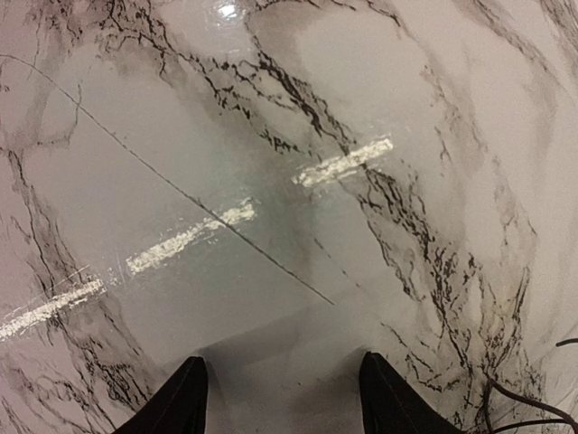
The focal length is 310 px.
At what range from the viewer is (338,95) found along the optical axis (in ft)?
0.31

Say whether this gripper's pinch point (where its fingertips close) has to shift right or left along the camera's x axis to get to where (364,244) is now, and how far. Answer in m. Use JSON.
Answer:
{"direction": "right", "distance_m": 0.025}

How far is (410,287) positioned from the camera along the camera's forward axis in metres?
0.10

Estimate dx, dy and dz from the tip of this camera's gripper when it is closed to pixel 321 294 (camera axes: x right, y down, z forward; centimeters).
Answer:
(1.1, -2.7, 0.1)

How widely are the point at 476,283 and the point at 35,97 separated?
18.5 centimetres

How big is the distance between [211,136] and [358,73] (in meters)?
0.05

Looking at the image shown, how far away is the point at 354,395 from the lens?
0.10m

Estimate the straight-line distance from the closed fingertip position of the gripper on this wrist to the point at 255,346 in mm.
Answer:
13

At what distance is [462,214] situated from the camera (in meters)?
0.09

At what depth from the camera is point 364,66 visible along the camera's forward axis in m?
0.09

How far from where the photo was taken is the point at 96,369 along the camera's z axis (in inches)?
3.75

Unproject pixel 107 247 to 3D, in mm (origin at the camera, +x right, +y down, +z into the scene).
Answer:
(-59, 11, 95)

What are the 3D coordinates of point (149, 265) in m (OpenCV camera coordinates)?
(-0.043, 0.016, 0.095)

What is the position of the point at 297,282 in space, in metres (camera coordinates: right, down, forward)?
(0.005, 0.021, 0.095)

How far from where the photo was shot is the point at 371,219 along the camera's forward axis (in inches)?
3.71

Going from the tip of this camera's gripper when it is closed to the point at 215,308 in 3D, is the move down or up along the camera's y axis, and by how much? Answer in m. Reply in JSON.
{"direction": "up", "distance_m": 0.022}

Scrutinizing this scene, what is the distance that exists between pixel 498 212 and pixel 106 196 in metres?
0.14

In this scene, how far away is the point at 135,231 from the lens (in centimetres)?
9.4

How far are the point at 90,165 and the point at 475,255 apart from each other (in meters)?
0.14

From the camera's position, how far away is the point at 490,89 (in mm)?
94

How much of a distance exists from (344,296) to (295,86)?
0.07m

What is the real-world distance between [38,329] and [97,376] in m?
0.03
